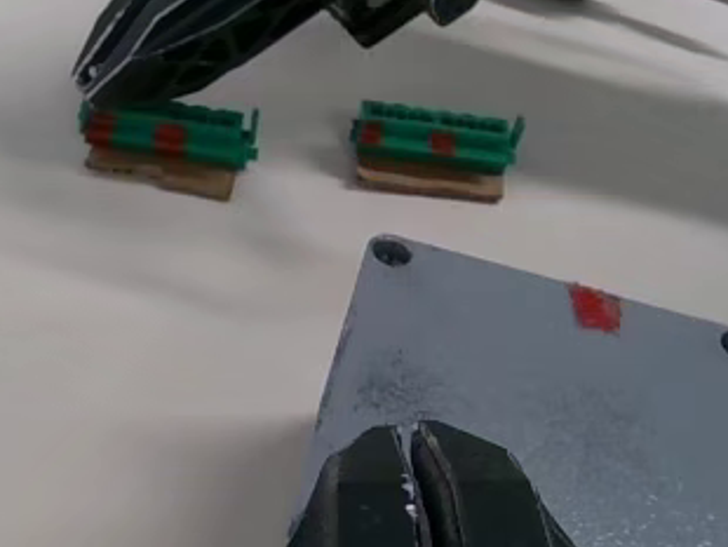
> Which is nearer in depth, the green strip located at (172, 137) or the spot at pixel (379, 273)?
The spot at pixel (379, 273)
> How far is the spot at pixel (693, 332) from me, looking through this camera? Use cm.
Approximately 16.5 cm
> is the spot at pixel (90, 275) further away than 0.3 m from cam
No
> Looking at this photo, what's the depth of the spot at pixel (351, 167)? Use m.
Approximately 0.258 m
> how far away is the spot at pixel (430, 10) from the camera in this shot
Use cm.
Approximately 20.9 cm
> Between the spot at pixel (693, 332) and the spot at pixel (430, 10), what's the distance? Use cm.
Approximately 9.1 cm
